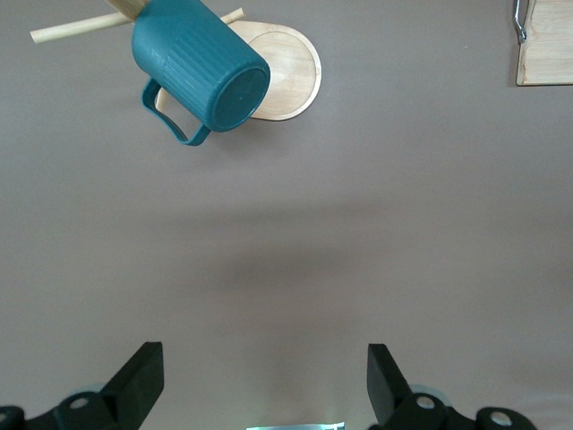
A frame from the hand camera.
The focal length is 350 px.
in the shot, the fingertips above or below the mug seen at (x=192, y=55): Below.
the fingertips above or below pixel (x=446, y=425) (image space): Above.
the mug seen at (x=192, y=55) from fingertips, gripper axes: Left by 2.5 inches, up by 7.0 inches, forward by 4.5 inches.
